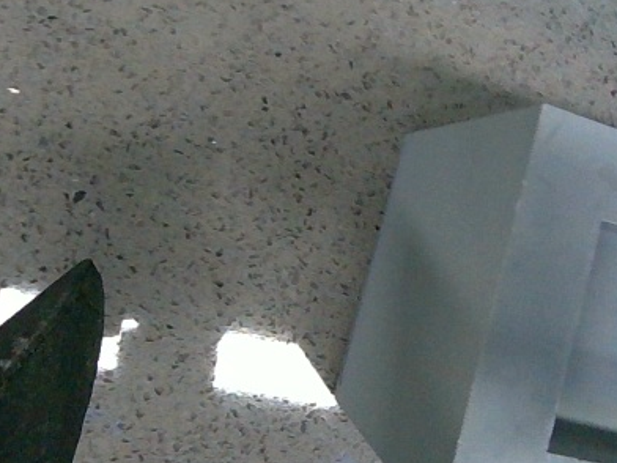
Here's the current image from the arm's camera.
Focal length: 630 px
Would the gripper have to move left or right to meet the square-recess cube @ (496,386)?
right
In the wrist camera, up or down from the end effector centerline, how far is the square-recess cube @ (496,386), in cm?
3.4 cm down
What forward advance puts the fingertips level with the square-recess cube @ (496,386), in cm?
0.7 cm
